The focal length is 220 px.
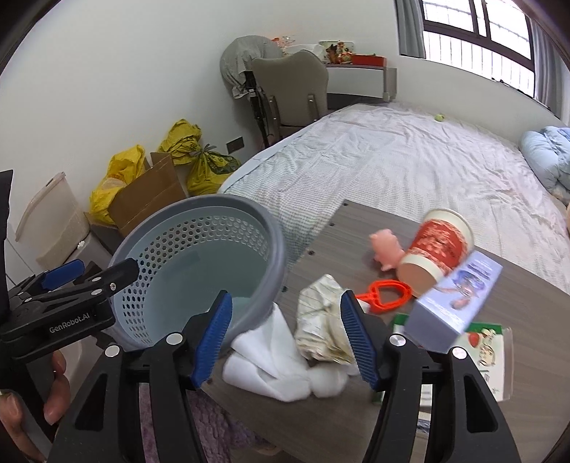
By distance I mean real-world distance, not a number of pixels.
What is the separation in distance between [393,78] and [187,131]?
1347 millimetres

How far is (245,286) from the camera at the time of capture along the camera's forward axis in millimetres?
461

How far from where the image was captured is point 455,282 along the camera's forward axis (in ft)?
0.478

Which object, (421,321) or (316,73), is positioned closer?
(421,321)

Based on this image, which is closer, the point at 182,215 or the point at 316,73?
the point at 182,215

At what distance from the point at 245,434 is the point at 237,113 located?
1783 millimetres

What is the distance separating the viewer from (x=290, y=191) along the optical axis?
53.4 cm

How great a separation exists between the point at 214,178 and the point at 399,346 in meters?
1.330

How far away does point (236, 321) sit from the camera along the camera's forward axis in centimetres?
18.7

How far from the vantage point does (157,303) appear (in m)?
0.337

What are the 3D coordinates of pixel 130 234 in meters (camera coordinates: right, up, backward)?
(-0.250, -0.001, -0.299)

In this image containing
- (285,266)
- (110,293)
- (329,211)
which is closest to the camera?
(110,293)

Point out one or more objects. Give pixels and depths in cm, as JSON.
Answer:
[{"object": "red paper cup", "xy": [435, 251], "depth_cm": 17.2}, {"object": "bed", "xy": [412, 161], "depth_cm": 59.9}, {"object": "pink toy", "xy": [386, 251], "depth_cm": 21.3}, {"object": "crumpled paper wad", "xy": [321, 320], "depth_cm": 16.8}, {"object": "wood-grain table", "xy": [357, 229], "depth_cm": 28.5}, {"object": "white tissue", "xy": [267, 356], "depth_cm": 16.7}]

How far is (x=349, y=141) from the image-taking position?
73.4 cm

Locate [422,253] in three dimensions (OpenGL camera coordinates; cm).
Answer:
(12.8, -1.9, -17.8)

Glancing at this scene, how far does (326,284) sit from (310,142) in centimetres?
66.5

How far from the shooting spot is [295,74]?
97.5 centimetres

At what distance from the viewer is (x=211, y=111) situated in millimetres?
1309
